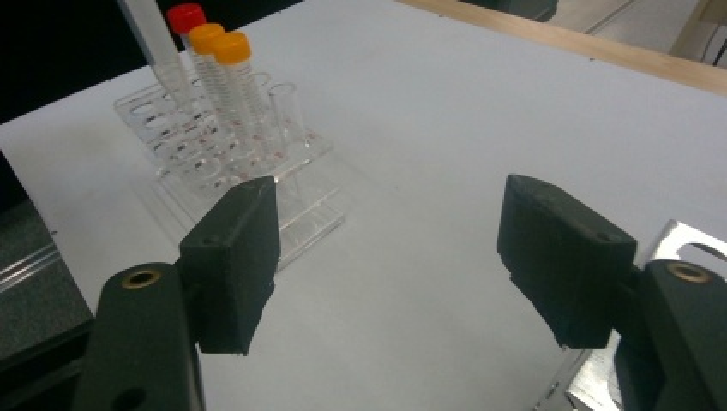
Operator: How wide should I open the fingers to get around the orange cap at (230,47)?
Robot: 0.8 inches
Operator: What's the distance between the red cap at (191,19) and the orange cap at (230,47)?
Robot: 1.9 inches
